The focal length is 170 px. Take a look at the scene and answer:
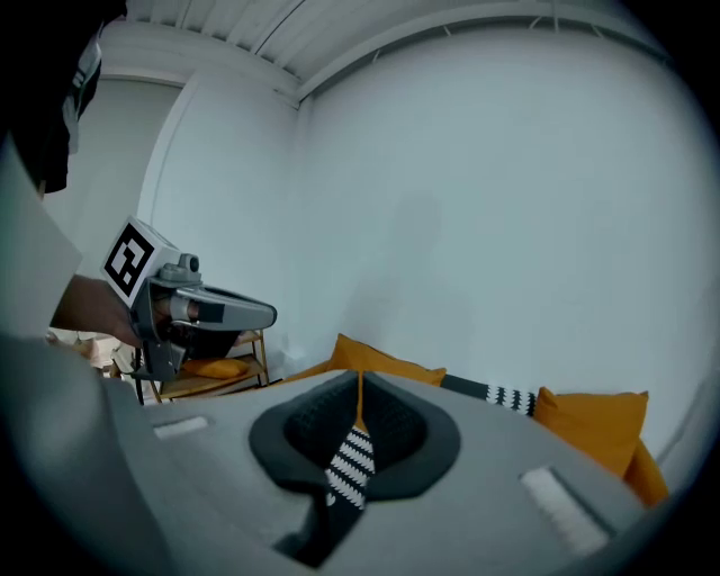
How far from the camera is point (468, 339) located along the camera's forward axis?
0.603 metres

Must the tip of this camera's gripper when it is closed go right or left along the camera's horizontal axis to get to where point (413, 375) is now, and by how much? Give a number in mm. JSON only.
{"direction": "right", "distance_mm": 202}

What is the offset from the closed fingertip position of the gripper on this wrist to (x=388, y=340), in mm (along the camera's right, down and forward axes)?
(141, 214, 710)

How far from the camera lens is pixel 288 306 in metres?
1.294

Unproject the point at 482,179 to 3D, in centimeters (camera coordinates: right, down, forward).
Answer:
(48.2, -43.1, 52.8)

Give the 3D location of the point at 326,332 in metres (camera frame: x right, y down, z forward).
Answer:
(-0.226, 0.296, 1.061)

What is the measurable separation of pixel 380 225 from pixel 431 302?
439 mm

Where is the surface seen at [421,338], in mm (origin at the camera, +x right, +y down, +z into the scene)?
(267, 231, 720)

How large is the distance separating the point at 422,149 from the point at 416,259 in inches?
21.47

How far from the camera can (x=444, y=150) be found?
0.597 metres

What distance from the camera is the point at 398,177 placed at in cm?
73.9

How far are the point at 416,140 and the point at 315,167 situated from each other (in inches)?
30.12

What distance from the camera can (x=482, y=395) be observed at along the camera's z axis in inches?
20.16

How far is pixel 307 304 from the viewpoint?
1157mm

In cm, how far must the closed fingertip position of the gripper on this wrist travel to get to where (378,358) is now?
64.4

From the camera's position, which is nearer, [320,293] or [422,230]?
[422,230]

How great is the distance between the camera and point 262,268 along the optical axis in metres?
1.159

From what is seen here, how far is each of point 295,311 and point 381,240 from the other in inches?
33.71

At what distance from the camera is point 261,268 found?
115.2cm

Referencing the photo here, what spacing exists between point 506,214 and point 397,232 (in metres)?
0.464

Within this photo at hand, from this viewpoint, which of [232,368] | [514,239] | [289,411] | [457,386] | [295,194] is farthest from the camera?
[295,194]

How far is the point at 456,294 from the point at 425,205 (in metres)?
0.404

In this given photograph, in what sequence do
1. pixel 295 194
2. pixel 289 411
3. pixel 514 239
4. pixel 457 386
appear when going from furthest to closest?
pixel 295 194 > pixel 457 386 > pixel 514 239 > pixel 289 411

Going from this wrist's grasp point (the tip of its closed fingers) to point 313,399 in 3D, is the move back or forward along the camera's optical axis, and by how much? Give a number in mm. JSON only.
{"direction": "back", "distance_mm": 37}

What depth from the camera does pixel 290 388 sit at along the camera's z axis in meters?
0.075

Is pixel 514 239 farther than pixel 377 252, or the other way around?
pixel 377 252
